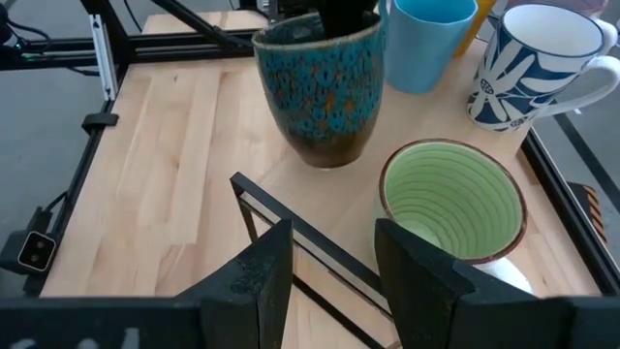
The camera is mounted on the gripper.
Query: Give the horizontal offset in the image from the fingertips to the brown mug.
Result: 0.2 cm to the left
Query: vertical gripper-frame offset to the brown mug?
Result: 3.8 cm up
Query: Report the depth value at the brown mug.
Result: 20.8 cm
